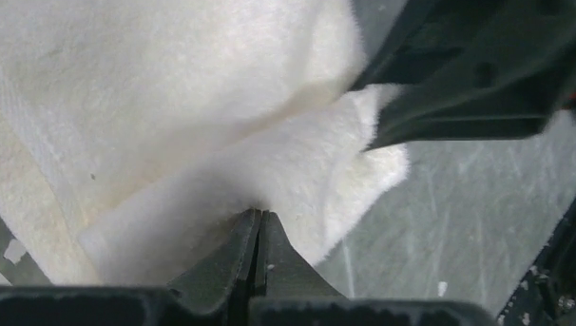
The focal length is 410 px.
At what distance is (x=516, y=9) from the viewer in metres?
0.112

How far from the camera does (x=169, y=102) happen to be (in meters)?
0.147

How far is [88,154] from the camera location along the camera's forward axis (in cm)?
13.3

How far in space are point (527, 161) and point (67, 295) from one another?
1.182 ft

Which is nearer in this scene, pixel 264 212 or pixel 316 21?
pixel 264 212

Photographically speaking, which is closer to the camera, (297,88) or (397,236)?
(297,88)

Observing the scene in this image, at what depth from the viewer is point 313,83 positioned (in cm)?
17.7

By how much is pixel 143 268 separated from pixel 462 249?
0.227 metres

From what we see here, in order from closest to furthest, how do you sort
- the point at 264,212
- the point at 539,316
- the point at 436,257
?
the point at 264,212, the point at 436,257, the point at 539,316

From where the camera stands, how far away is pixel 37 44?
12.1cm

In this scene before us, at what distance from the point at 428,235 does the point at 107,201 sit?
196mm

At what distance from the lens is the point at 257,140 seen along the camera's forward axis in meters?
0.155

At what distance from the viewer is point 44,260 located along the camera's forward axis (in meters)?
0.130

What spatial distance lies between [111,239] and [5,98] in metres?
0.053

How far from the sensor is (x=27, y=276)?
135 millimetres

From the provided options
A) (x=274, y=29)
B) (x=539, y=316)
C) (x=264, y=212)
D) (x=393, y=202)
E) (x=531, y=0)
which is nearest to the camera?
(x=531, y=0)

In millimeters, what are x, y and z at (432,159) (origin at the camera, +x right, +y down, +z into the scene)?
(90, -2, 257)

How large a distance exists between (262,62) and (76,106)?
0.228 feet

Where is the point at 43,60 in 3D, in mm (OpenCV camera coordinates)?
(-75, -31, 123)

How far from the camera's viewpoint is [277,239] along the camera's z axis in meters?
0.111

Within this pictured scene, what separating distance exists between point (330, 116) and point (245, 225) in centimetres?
6.8

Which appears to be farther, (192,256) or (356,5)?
(356,5)

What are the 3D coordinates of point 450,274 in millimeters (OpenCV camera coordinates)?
(109, 75, 276)
